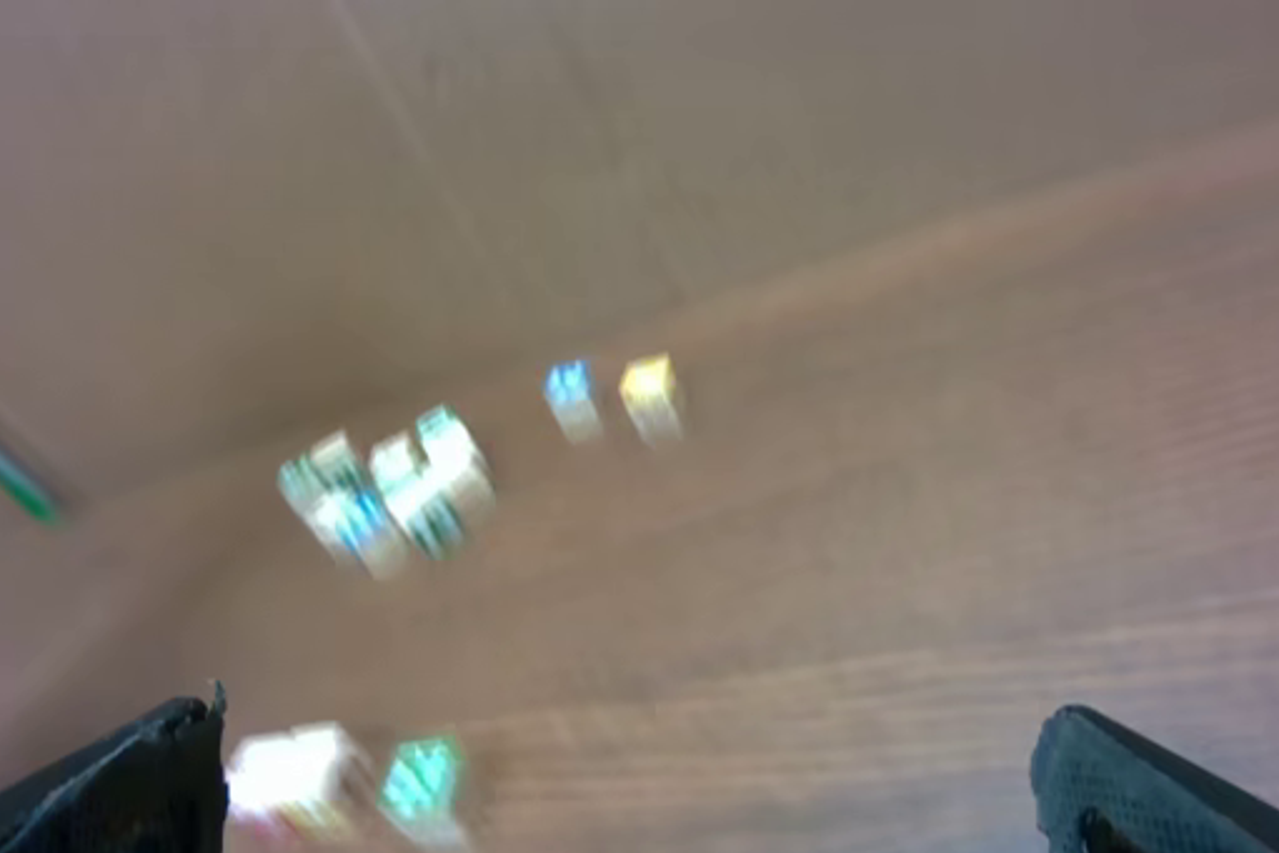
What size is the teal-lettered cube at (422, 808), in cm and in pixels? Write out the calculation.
True size ≈ 4.8 cm
Edges: (422, 741), (422, 846)
Size in pixels = 846 - 741 = 105 px
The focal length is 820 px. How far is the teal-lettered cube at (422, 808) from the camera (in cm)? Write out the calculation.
Distance = focal length × true size / size in pixels = 820 × 4.8 / 105 = 37.5 cm
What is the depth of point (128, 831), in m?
0.08
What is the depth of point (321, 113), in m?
0.61
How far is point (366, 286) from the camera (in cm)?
69.5
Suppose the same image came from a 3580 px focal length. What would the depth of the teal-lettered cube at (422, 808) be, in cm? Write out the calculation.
Distance = focal length × true size / size in pixels = 3580 × 4.8 / 105 = 163.7 cm
